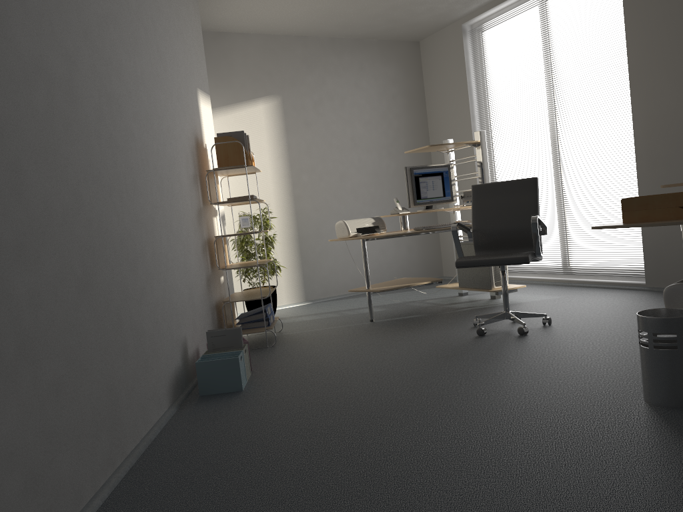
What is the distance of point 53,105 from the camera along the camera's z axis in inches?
83.7

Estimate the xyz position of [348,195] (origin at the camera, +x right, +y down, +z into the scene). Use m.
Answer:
(0.08, -0.71, 6.91)

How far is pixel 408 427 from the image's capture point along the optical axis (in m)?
2.49

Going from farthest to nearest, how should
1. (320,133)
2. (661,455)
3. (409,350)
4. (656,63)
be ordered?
(320,133)
(656,63)
(409,350)
(661,455)

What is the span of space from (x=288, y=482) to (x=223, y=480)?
0.26 metres

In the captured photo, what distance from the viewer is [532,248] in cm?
424

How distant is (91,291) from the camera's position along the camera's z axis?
227 centimetres

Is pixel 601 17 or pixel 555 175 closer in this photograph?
pixel 601 17

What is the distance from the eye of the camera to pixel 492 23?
6.37m

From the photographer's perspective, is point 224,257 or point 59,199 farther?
point 224,257

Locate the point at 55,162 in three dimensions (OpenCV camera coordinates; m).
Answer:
(-1.01, -0.33, 2.09)

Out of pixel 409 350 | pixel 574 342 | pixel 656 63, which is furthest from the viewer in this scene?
pixel 656 63

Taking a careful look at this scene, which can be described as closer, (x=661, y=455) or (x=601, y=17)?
(x=661, y=455)

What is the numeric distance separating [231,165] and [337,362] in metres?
1.81

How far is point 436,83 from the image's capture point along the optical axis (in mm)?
7194

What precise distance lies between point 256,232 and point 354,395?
1837 millimetres

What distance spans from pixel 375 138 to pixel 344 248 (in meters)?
1.39

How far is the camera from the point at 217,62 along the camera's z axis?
6.18 m

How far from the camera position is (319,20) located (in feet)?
20.3

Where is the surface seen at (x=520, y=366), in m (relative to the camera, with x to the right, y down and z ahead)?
(0.97, 0.60, 3.21)

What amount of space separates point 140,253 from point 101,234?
47 centimetres

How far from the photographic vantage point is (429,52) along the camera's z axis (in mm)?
7238

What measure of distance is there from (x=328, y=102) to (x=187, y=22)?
236 centimetres
